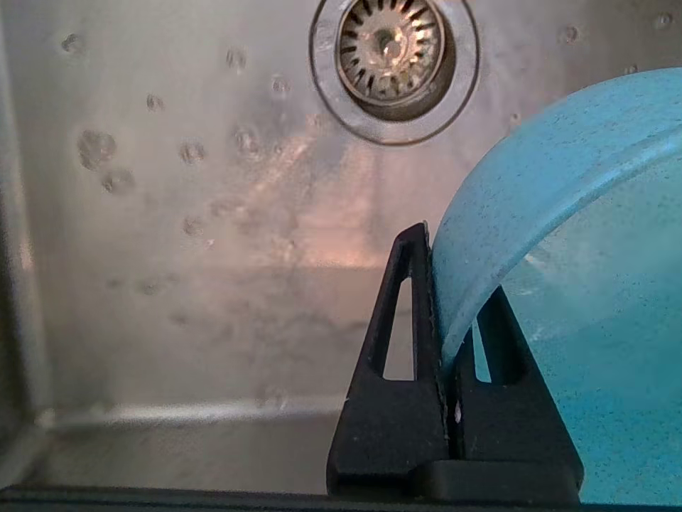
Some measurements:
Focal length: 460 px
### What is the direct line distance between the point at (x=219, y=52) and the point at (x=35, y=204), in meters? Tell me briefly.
From the point at (x=219, y=52) to the point at (x=35, y=204) it is 0.151 m.

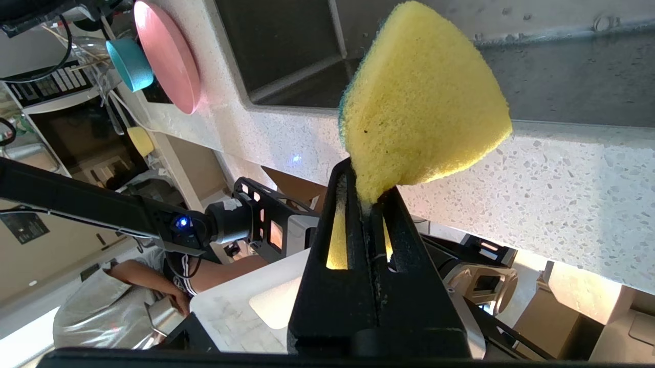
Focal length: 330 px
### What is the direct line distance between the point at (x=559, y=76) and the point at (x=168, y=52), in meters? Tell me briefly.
From the point at (x=559, y=76) to the point at (x=168, y=52) it is 0.584 m.

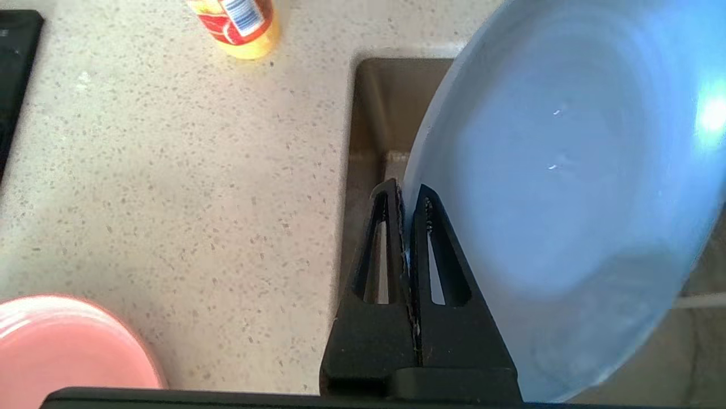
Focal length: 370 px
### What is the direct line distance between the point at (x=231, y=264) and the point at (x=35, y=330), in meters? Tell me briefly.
From the point at (x=231, y=264) to the point at (x=35, y=330) it is 0.146 m.

